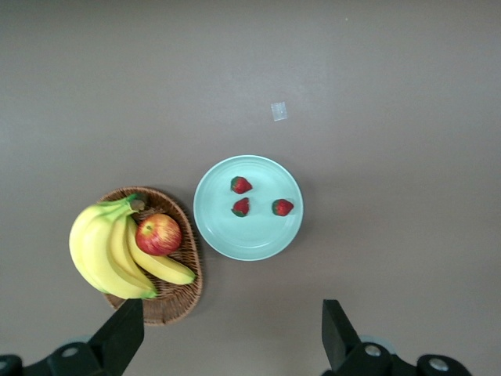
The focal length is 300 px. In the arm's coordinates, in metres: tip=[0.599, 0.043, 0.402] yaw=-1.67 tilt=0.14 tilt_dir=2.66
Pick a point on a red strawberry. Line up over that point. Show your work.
Red strawberry: pixel (280, 207)
Going straight down, the gripper lands at: (258, 178)
Offset right in the picture ≈ 0.039 m
Offset up in the picture ≈ -0.047 m
Picture right, in the arm's axes = (cos(yaw), sin(yaw)) = (cos(-1.67), sin(-1.67)) = (-0.099, -0.995)
Picture up, in the arm's axes = (-sin(yaw), cos(yaw)) = (0.995, -0.099)
Move = offset right × picture right + offset up × picture up = 0.039 × (-0.099, -0.995) + (-0.047) × (0.995, -0.099) = (-0.051, -0.034) m
Target = tip + move = (0.599, 0.043) + (-0.051, -0.034) = (0.548, 0.009) m
Length of the move = √((-0.051)² + (-0.034)²) = 0.061 m
Lined up before moving (within 0.02 m)? 0.061 ≥ 0.02, so no
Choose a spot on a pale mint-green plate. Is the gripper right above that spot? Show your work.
Pale mint-green plate: pixel (254, 236)
Going straight down, the gripper lands at: (258, 178)
Offset right in the picture ≈ -0.009 m
Offset up in the picture ≈ -0.111 m
Picture right, in the arm's axes = (cos(yaw), sin(yaw)) = (cos(-1.67), sin(-1.67)) = (-0.099, -0.995)
Picture up, in the arm's axes = (-sin(yaw), cos(yaw)) = (0.995, -0.099)
Move = offset right × picture right + offset up × picture up = -0.009 × (-0.099, -0.995) + (-0.111) × (0.995, -0.099) = (-0.110, 0.020) m
Target = tip + move = (0.599, 0.043) + (-0.110, 0.020) = (0.489, 0.063) m
Length of the move = √((-0.110)² + 0.020²) = 0.112 m
Lined up (within 0.02 m)? 0.112 ≥ 0.02, so no
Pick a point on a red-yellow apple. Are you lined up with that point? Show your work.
Red-yellow apple: pixel (159, 236)
Going straight down, the gripper lands at: (258, 178)
Offset right in the picture ≈ -0.168 m
Offset up in the picture ≈ -0.087 m
Picture right, in the arm's axes = (cos(yaw), sin(yaw)) = (cos(-1.67), sin(-1.67)) = (-0.099, -0.995)
Picture up, in the arm's axes = (-sin(yaw), cos(yaw)) = (0.995, -0.099)
Move = offset right × picture right + offset up × picture up = -0.168 × (-0.099, -0.995) + (-0.087) × (0.995, -0.099) = (-0.070, 0.176) m
Target = tip + move = (0.599, 0.043) + (-0.070, 0.176) = (0.529, 0.219) m
Length of the move = √((-0.070)² + 0.176²) = 0.189 m
Lined up (within 0.02 m)? 0.189 ≥ 0.02, so no
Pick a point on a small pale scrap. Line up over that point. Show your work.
Small pale scrap: pixel (279, 110)
Going straight down, the gripper lands at: (258, 178)
Offset right in the picture ≈ 0.037 m
Offset up in the picture ≈ 0.120 m
Picture right, in the arm's axes = (cos(yaw), sin(yaw)) = (cos(-1.67), sin(-1.67)) = (-0.099, -0.995)
Picture up, in the arm's axes = (-sin(yaw), cos(yaw)) = (0.995, -0.099)
Move = offset right × picture right + offset up × picture up = 0.037 × (-0.099, -0.995) + 0.120 × (0.995, -0.099) = (0.116, -0.049) m
Target = tip + move = (0.599, 0.043) + (0.116, -0.049) = (0.715, -0.006) m
Length of the move = √(0.116² + (-0.049)²) = 0.126 m
Lined up before moving (within 0.02 m)? 0.126 ≥ 0.02, so no
